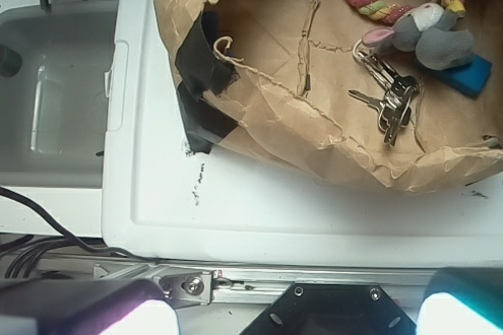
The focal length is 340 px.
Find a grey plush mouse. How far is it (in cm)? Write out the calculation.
Pixel: (422, 31)
Opposite edges: (416, 53), (431, 3)
Span in pixels = sqrt((431 - 416)**2 + (53 - 3)**2) = 52 px
True span ~ 3.8 cm
Depth = focal length * true span / span in pixels = 340 * 3.8 / 52 = 24.8 cm
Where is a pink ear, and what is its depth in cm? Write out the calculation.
Pixel: (377, 37)
Opposite edges: (363, 43), (391, 29)
Span in pixels = sqrt((391 - 363)**2 + (43 - 29)**2) = 31 px
True span ~ 2.5 cm
Depth = focal length * true span / span in pixels = 340 * 2.5 / 31 = 27.4 cm
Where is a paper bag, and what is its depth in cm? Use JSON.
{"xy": [259, 29], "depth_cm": 29.4}
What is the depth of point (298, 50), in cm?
29.2
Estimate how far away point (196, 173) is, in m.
0.29
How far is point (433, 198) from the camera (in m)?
0.28
